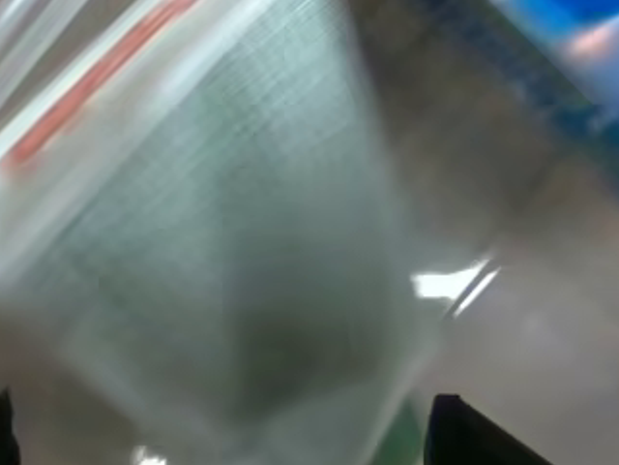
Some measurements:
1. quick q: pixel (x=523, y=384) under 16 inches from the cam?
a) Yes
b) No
a) Yes
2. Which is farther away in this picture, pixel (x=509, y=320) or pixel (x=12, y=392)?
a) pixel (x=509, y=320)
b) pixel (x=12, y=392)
a) pixel (x=509, y=320)
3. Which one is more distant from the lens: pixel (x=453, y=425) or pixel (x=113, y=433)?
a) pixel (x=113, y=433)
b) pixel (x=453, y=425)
a) pixel (x=113, y=433)
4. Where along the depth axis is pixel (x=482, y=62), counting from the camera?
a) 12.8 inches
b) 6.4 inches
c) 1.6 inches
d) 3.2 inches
b) 6.4 inches
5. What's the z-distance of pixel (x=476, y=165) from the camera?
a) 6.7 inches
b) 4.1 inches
a) 6.7 inches
